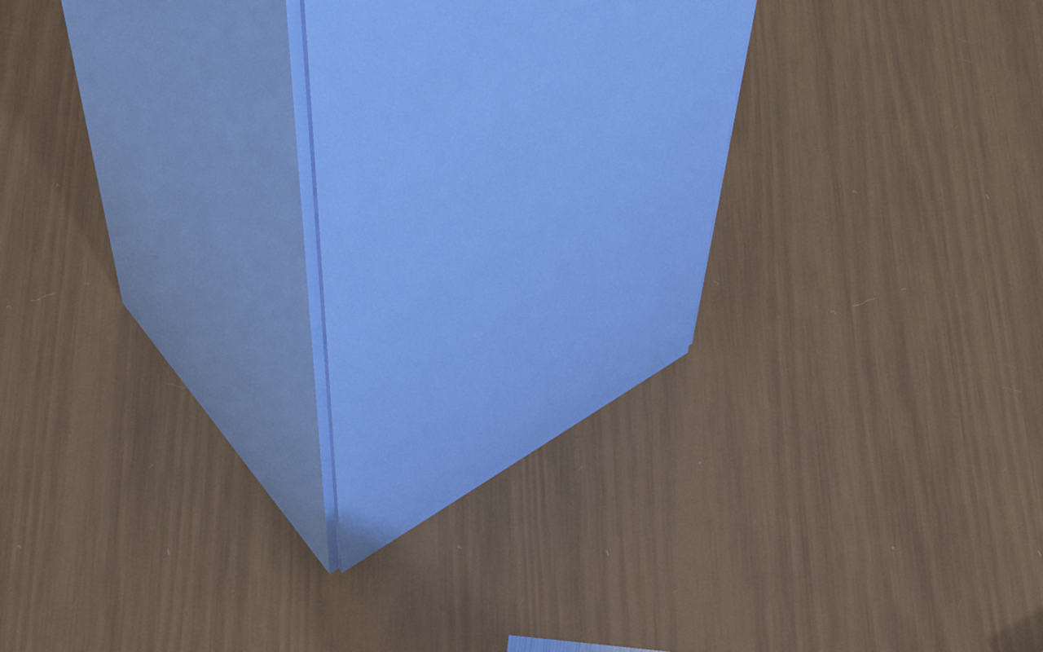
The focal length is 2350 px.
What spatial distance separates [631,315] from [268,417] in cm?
21.5

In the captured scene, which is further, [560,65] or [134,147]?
[134,147]

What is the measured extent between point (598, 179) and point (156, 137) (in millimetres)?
221

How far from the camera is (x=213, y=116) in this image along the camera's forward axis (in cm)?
106.1

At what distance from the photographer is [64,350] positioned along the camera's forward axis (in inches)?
55.27

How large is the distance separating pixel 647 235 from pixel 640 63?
16.6 cm

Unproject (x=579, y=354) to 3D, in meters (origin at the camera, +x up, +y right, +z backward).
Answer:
(-0.016, 0.033, -1.318)

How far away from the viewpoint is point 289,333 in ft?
3.749

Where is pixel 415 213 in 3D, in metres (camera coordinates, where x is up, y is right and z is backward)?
(0.052, -0.049, -1.081)

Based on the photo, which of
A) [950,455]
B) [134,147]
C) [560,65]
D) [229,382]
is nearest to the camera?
[560,65]

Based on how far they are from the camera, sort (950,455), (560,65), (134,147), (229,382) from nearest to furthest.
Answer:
(560,65)
(134,147)
(229,382)
(950,455)

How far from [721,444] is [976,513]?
0.503 ft

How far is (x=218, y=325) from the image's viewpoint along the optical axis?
1252 mm

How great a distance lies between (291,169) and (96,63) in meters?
0.224

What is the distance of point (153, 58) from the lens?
1095mm

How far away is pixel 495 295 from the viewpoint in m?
1.197

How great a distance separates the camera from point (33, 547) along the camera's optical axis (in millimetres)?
1335

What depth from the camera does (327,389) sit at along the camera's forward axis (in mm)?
1160

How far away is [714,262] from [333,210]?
46.7cm

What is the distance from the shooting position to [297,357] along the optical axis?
115.4 cm

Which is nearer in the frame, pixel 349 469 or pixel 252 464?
pixel 349 469

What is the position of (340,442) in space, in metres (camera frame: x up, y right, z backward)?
(-0.060, -0.093, -1.209)
